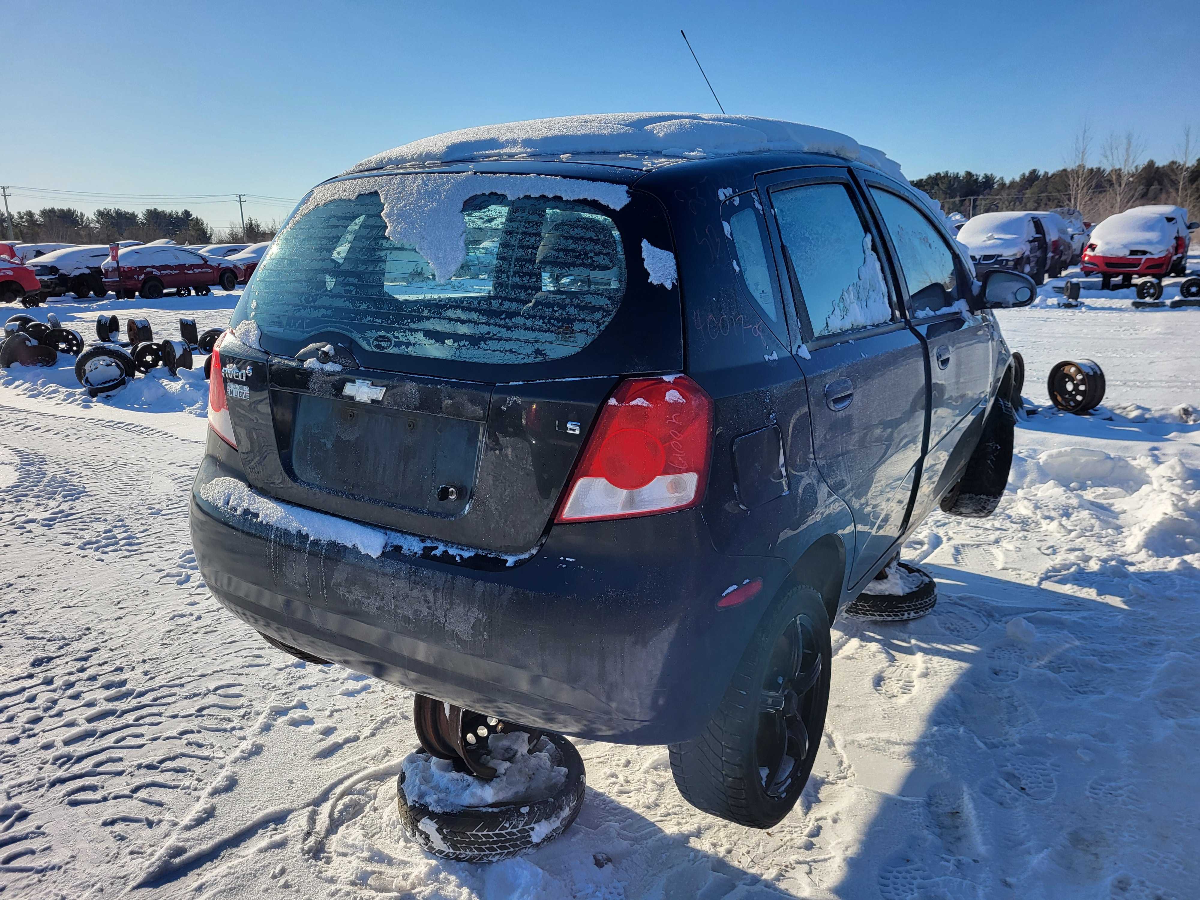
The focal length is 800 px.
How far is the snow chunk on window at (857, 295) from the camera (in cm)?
278.3
